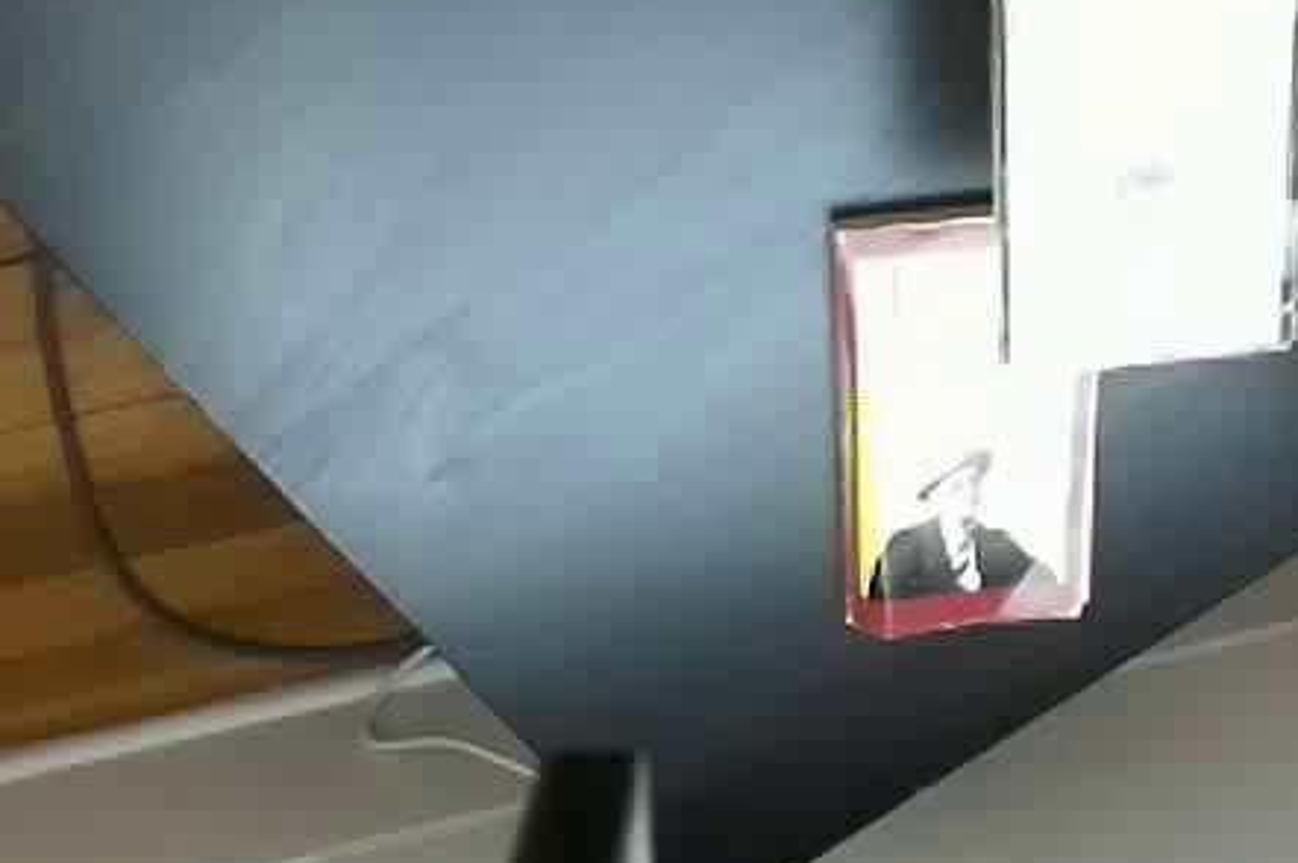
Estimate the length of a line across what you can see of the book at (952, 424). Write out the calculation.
Actual size ≈ 10.5 cm
Endpoints: (841, 428), (1093, 419)
Size in pixels = √((1093 - 841)² + (428 - 419)²) = 252 px
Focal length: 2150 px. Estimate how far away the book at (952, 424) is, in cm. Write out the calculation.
Distance = focal length · actual size / size in pixels = 2150 · 10.5 / 252 = 89.6 cm
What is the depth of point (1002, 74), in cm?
72.2
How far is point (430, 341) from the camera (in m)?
0.840
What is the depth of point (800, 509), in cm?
90.6
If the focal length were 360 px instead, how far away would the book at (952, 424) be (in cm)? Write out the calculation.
Distance = focal length · actual size / size in pixels = 360 · 10.5 / 252 = 15.0 cm
